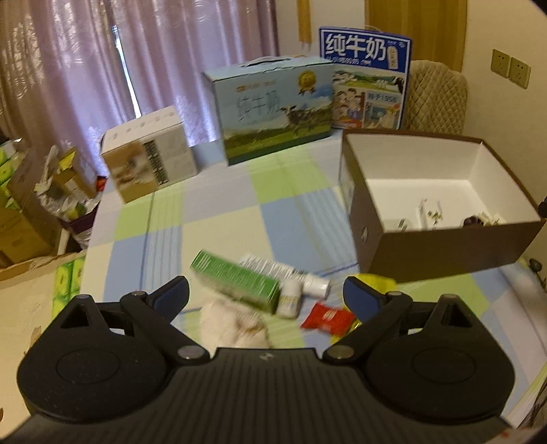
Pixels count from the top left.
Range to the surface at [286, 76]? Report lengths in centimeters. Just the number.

46.4

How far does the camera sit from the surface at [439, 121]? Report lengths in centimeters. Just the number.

72.3

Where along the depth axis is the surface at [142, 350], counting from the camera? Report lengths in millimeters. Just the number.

56

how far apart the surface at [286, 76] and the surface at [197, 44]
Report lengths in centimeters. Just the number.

100.8

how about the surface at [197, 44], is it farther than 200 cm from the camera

no

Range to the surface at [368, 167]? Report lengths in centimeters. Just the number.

47.2

